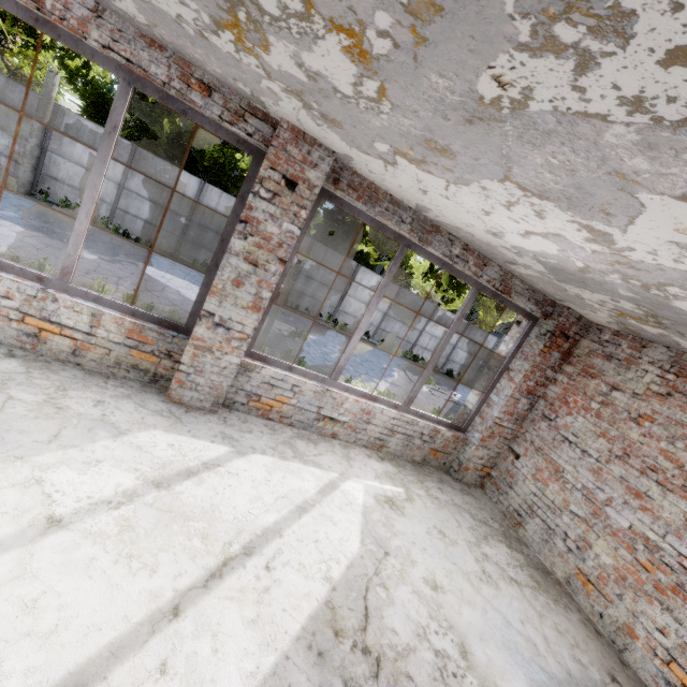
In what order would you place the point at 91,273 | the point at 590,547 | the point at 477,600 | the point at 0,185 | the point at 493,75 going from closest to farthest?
the point at 493,75, the point at 477,600, the point at 590,547, the point at 91,273, the point at 0,185

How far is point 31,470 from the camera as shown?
2434 millimetres

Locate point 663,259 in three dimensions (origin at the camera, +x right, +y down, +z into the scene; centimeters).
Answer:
(199, -52, 213)

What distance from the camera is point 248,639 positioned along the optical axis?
6.97 feet

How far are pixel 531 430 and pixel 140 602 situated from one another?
537 cm

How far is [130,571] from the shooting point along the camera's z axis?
2150mm

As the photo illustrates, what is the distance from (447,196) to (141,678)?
381cm

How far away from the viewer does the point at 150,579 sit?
2.17 metres

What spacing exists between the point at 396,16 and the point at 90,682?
3.23 metres

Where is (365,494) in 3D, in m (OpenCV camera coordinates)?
(0.26, 1.80, 4.10)

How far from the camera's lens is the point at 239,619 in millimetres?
2199

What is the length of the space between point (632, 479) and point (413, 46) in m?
5.03

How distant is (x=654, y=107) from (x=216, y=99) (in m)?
3.39

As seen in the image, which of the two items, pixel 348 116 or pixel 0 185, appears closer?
pixel 348 116

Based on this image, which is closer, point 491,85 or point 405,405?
point 491,85

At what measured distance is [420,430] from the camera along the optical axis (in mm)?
5336

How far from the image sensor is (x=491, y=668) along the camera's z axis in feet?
9.04

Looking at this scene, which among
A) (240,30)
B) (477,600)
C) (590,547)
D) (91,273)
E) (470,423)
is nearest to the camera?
(240,30)

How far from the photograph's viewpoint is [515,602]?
3.62 metres

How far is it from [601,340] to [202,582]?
18.5 feet

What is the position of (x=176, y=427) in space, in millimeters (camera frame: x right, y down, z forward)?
(-1736, 876, 3572)

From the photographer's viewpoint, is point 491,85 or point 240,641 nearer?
point 491,85

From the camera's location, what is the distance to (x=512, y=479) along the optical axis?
5398 mm
